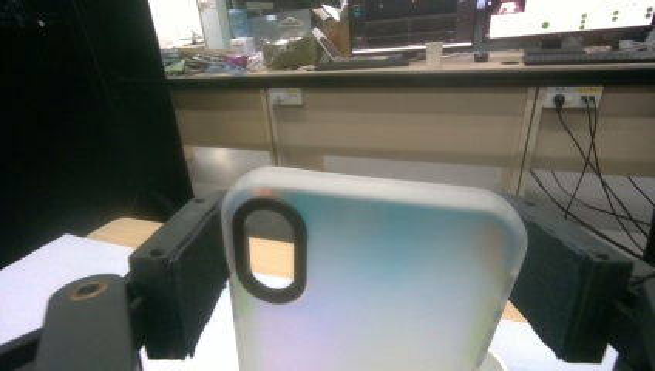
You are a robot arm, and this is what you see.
depth margin point (91, 167) over point (142, 255) (m) = 1.28
the frosted phone case at (371, 279) camera range (m) = 0.08
point (590, 206) distance from viewpoint (m) = 1.62
